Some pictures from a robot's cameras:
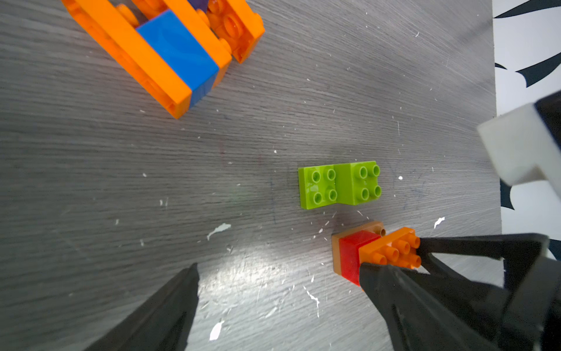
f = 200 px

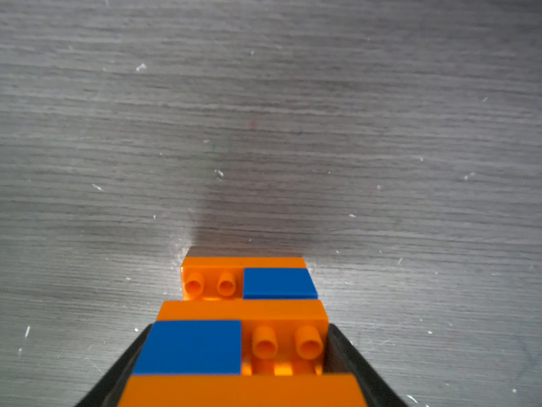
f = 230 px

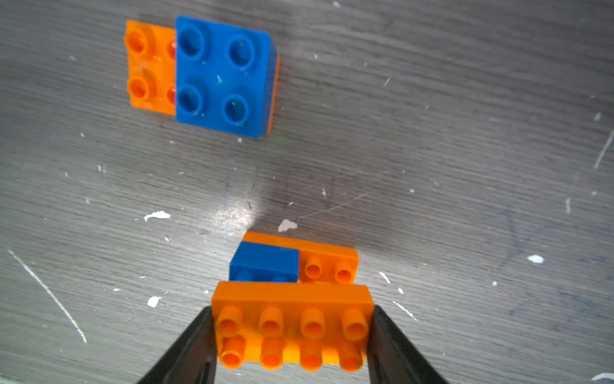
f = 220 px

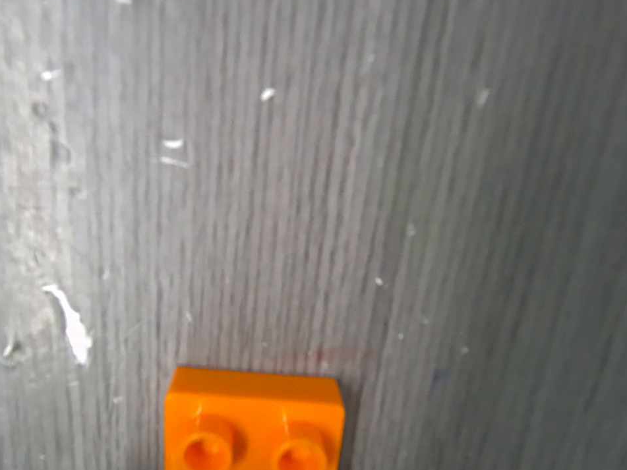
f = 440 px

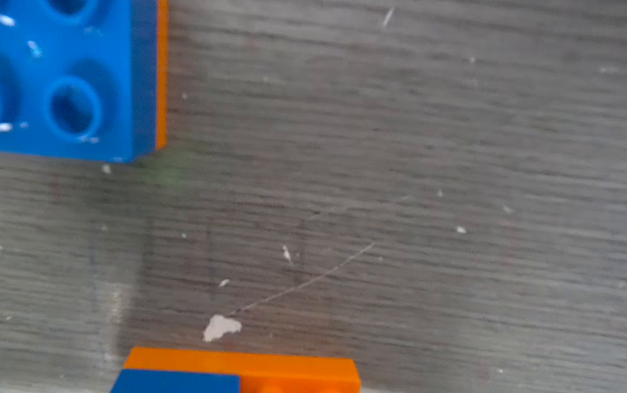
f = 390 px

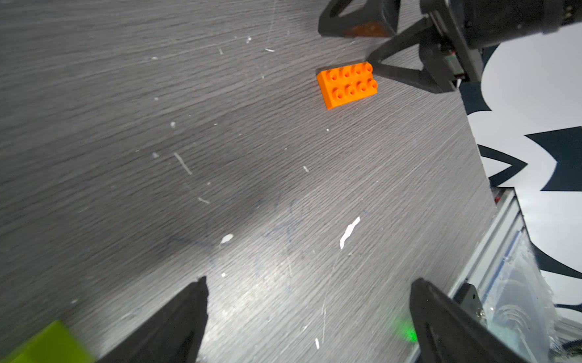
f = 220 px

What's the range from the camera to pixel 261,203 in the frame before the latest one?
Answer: 9.8 cm, roughly.
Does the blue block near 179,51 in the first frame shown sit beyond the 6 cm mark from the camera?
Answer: yes
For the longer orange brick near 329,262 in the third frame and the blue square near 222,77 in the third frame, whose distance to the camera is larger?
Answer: It would be the longer orange brick.
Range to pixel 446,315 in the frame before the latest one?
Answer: 10.9 cm, roughly.
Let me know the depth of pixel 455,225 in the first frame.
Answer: Around 31.2 cm.
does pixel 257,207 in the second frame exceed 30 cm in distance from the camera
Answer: no
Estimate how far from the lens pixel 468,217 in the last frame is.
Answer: About 30.9 cm.
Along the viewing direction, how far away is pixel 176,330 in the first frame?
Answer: Somewhere near 8.2 cm.
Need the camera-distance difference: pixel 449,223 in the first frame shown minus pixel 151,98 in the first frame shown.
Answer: About 18.6 cm further away.
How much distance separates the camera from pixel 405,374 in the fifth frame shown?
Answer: I'd estimate 11.2 cm.
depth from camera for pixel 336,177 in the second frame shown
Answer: Around 11.1 cm.
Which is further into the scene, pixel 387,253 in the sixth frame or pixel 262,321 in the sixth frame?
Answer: Pixel 387,253 in the sixth frame is farther.
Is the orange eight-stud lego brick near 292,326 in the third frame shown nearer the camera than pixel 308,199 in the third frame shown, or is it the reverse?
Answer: That would be the orange eight-stud lego brick near 292,326 in the third frame shown.
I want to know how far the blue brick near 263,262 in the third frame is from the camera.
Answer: 9.8 cm from the camera.
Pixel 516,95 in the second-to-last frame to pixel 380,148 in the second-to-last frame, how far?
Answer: 3.2 cm or so.
